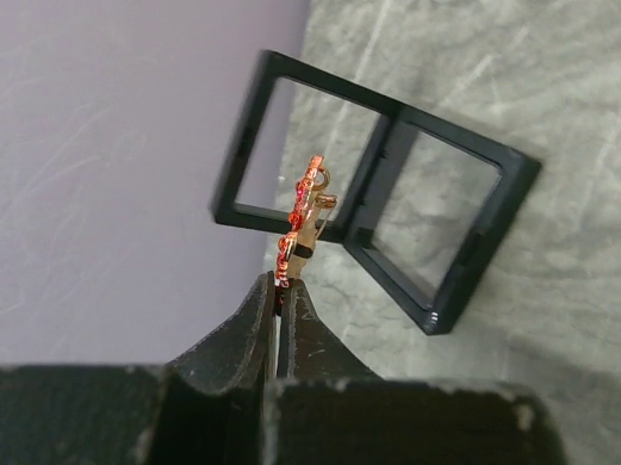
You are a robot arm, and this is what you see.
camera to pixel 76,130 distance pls 0.280 m
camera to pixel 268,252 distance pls 0.309 m
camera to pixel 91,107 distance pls 0.283 m
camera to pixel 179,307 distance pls 0.319 m
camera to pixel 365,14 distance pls 0.253 m
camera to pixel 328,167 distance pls 0.261 m
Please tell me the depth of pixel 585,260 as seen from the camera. 0.134 m
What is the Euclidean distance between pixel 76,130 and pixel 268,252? 0.140 m
